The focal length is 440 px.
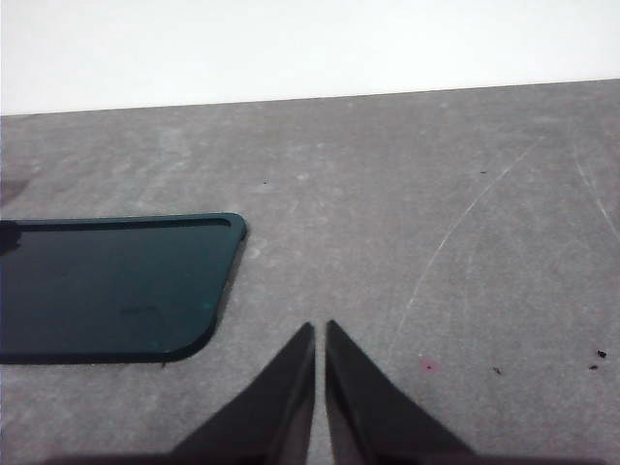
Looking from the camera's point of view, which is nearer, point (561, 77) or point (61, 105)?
point (561, 77)

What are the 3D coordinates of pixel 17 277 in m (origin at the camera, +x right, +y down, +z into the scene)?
(-0.237, 0.037, 0.347)

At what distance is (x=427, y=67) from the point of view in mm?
644

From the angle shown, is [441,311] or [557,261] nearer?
[441,311]

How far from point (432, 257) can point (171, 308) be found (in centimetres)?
19.4

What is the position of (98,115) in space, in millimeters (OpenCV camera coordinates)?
(-342, -180, 685)

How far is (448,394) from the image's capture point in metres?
0.234

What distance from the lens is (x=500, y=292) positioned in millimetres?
297

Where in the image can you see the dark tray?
(116, 286)

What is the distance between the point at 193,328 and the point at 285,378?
20.7cm

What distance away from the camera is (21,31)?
64.5cm

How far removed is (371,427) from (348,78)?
643mm

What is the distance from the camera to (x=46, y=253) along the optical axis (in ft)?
1.222

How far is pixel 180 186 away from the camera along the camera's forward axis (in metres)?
0.465

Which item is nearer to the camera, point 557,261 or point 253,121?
point 557,261

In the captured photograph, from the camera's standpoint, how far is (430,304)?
29.2 centimetres

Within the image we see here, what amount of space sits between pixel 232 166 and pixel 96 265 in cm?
19.6

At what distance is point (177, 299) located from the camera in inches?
12.17
